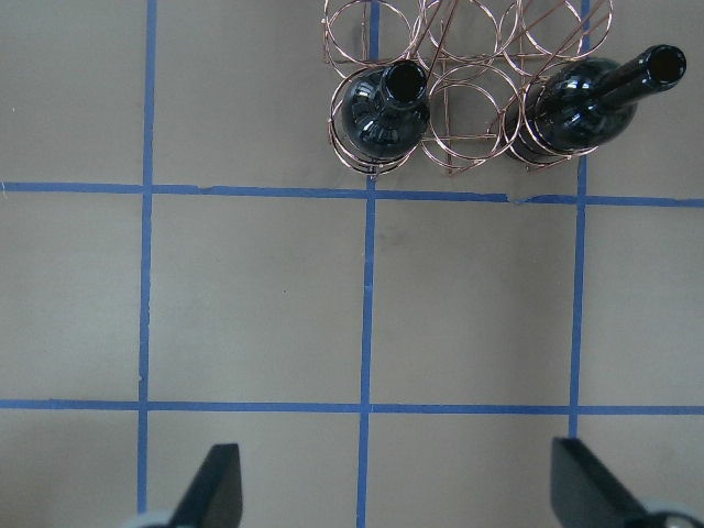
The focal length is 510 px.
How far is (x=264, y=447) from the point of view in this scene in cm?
56.3

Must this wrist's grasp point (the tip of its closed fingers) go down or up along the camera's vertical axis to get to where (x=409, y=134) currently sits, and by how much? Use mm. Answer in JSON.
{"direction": "up", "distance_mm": 158}

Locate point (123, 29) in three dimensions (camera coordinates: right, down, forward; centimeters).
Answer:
(-25.3, -24.9, 54.5)

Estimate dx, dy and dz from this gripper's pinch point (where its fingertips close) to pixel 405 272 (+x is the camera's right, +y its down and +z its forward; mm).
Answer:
(41, -47, 404)

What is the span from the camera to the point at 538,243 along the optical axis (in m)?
0.569

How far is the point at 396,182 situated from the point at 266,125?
154mm

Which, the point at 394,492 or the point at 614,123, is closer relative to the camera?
the point at 614,123

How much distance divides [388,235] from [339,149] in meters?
0.109

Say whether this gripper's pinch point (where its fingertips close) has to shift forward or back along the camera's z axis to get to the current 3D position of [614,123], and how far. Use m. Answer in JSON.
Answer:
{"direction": "forward", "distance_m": 0.233}

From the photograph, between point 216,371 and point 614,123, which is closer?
point 614,123

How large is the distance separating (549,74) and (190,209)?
424mm

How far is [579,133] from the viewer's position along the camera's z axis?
0.409 metres

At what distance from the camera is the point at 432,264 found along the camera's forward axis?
1.853 ft

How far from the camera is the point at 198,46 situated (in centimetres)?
54.9

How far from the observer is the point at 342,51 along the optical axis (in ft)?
1.700

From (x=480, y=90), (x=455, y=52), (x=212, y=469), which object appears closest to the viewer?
(x=212, y=469)

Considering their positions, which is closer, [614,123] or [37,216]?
[614,123]

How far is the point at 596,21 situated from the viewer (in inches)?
22.40

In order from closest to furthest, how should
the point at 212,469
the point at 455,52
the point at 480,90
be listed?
the point at 212,469 < the point at 480,90 < the point at 455,52

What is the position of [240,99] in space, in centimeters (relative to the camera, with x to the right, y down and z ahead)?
(-12.8, -17.5, 55.2)

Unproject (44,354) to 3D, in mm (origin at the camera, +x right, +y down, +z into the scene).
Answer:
(-343, 103, 552)

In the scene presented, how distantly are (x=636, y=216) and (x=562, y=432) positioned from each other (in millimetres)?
259

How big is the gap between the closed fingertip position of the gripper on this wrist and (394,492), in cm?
45.8

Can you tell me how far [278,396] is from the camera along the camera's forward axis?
56.3cm

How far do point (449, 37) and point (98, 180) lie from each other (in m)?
0.414

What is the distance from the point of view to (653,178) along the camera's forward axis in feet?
1.876

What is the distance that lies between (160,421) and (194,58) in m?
0.398
